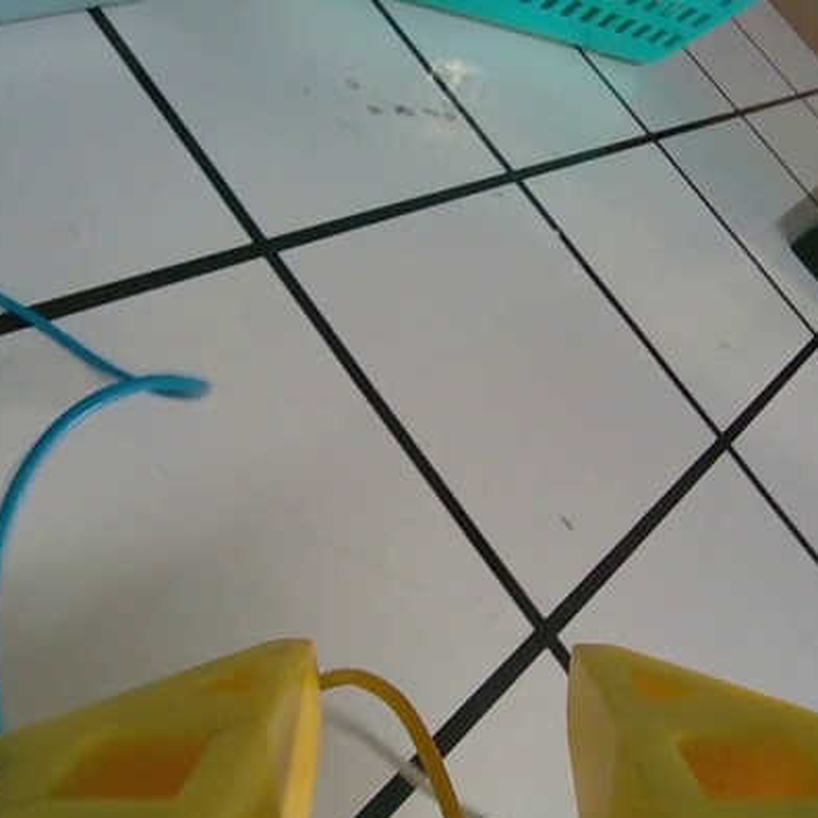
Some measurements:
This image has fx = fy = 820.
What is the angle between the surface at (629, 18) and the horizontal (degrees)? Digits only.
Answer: 75
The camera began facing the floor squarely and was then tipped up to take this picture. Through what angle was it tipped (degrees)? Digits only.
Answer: 44
